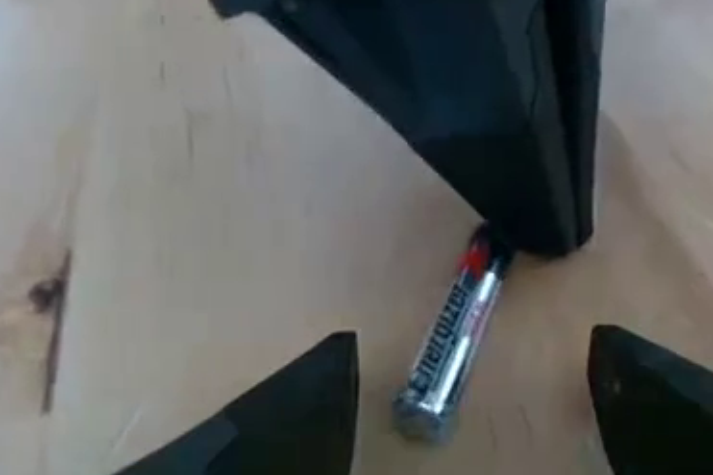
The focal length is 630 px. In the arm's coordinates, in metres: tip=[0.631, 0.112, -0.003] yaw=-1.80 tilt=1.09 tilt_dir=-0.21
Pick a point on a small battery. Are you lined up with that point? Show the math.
Small battery: at (448, 352)
Going straight down, the gripper lands at: (477, 390)
Error right in the image ≈ -0.005 m
Error up in the image ≈ 0.006 m
Image right, in the arm's axes = (cos(yaw), sin(yaw)) = (cos(-1.80), sin(-1.80)) = (-0.227, -0.974)
Image up, in the arm's axes = (-sin(yaw), cos(yaw)) = (0.974, -0.227)
Move = error right × image right + error up × image up = -0.005 × (-0.227, -0.974) + 0.006 × (0.974, -0.227) = (0.007, 0.004) m
Goal = tip + move = (0.631, 0.112) + (0.007, 0.004) = (0.638, 0.116) m
Length of the move = √(0.007² + 0.004²) = 0.008 m
Lined up (within 0.02 m)? 0.008 < 0.02, so yes
